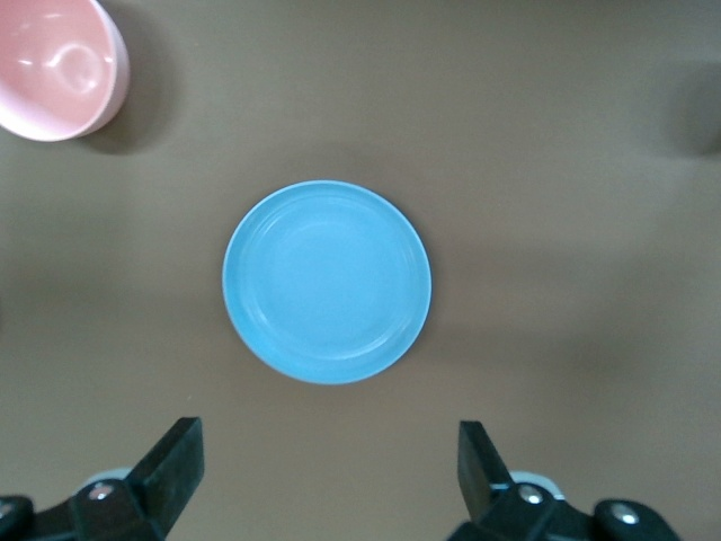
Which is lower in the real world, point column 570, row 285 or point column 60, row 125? Point column 570, row 285 is lower.
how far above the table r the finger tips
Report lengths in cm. The drop is 27.8 centimetres.
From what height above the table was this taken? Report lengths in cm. It's 42.4 centimetres up.
